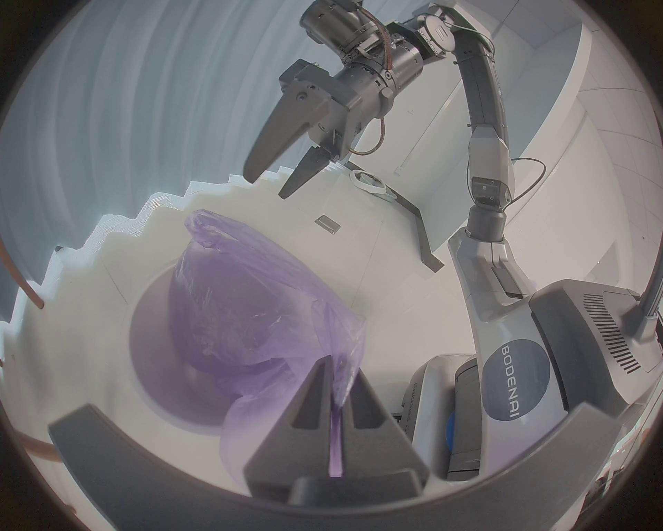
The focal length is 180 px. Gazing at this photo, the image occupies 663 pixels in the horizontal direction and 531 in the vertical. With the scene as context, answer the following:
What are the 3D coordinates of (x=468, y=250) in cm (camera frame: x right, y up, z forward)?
(28.0, 3.4, 31.1)

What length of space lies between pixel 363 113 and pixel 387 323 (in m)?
0.648

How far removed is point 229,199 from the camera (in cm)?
71.0

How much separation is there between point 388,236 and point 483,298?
996 millimetres

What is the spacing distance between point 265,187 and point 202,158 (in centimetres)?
37.4

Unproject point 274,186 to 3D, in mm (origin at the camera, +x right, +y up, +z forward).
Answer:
(-329, 457, 948)

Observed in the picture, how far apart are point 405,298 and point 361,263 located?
0.266m

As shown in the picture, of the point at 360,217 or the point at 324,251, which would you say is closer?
the point at 324,251

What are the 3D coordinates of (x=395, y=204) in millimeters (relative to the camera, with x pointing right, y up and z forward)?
(690, 667, 1807)

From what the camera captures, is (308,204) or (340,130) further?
(308,204)

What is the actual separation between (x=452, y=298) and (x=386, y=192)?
123.6 cm

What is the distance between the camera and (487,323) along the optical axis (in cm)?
18.3

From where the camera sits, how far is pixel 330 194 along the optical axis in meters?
1.207

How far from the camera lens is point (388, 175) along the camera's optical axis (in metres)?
1.834

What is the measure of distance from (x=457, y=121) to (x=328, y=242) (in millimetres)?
1903

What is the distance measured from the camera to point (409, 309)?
75.0 cm

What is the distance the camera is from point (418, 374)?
12.99 inches

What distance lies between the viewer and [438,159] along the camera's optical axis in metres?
1.540

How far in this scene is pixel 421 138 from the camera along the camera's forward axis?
148.0 cm

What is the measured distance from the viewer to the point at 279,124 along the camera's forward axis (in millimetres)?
91

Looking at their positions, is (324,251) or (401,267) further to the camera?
(401,267)

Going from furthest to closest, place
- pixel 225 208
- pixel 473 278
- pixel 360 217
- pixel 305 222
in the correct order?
1. pixel 360 217
2. pixel 305 222
3. pixel 225 208
4. pixel 473 278

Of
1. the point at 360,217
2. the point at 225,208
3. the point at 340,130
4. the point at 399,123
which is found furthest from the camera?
the point at 399,123
